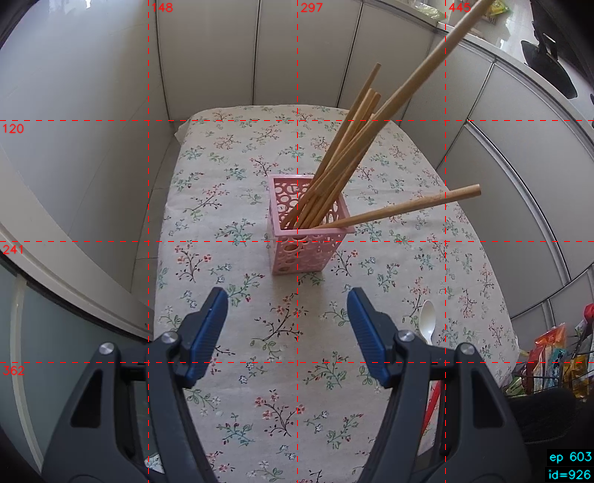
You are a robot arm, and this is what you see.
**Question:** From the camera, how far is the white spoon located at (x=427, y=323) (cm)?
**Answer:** 25 cm

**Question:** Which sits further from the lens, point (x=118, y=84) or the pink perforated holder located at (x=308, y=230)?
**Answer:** point (x=118, y=84)

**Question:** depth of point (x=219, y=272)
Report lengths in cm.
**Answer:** 27 cm

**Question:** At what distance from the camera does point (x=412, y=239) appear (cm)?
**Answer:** 34 cm

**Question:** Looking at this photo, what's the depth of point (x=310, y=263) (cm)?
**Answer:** 26 cm

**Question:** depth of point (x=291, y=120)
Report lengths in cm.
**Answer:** 49 cm

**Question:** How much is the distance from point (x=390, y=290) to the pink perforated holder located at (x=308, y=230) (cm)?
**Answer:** 17 cm

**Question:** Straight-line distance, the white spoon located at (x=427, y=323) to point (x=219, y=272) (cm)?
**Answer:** 28 cm

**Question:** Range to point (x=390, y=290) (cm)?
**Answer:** 28 cm

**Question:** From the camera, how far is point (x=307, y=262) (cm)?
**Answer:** 26 cm

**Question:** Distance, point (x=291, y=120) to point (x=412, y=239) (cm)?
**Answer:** 37 cm

